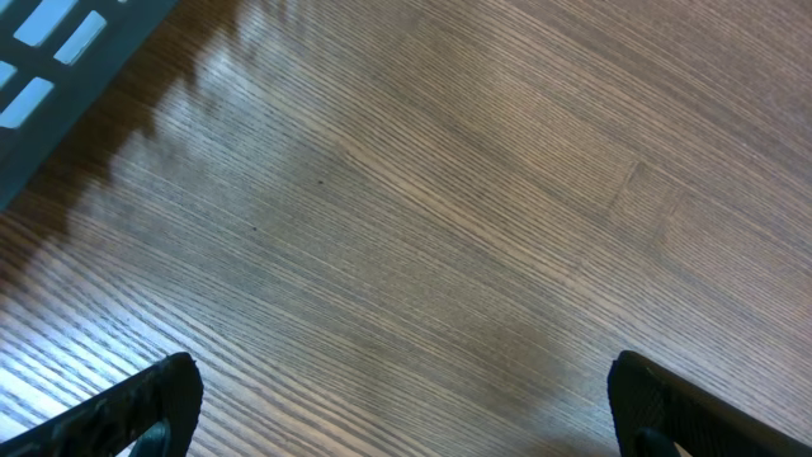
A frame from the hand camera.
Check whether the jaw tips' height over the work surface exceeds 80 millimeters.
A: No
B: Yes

B

